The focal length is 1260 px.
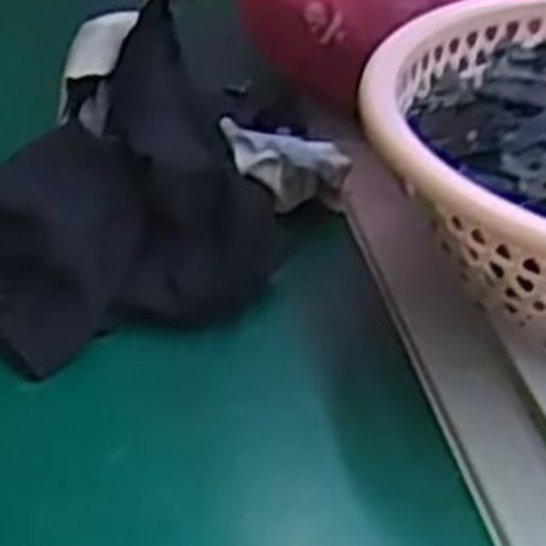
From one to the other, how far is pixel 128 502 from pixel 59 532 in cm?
2.3

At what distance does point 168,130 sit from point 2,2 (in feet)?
1.007

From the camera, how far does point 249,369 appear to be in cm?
41.9

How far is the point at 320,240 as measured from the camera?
0.482 meters

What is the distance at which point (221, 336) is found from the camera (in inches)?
16.99

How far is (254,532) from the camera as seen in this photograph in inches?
14.20

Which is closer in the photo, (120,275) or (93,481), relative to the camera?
(93,481)

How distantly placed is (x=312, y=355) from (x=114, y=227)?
0.262 ft

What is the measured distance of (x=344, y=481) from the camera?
0.377 m

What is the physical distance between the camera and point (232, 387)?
1.355 feet

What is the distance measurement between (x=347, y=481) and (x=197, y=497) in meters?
0.045

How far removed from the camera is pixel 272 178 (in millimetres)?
475

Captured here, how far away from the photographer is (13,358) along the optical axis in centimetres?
41.4

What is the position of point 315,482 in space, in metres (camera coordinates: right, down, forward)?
(0.013, 0.063, 0.377)

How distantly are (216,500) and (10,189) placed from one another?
0.127 metres

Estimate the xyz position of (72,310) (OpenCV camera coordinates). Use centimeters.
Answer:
(-6.8, 1.3, 42.3)

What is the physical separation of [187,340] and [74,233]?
5.3 centimetres

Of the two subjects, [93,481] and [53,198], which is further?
[53,198]

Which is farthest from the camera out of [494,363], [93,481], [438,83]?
[438,83]

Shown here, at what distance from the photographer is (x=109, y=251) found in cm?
42.8

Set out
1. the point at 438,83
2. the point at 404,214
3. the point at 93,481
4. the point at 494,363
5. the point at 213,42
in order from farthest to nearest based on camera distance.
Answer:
1. the point at 213,42
2. the point at 404,214
3. the point at 438,83
4. the point at 494,363
5. the point at 93,481

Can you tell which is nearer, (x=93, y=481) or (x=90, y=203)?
(x=93, y=481)

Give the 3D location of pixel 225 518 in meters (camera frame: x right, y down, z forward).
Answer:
(-0.014, 0.072, 0.367)
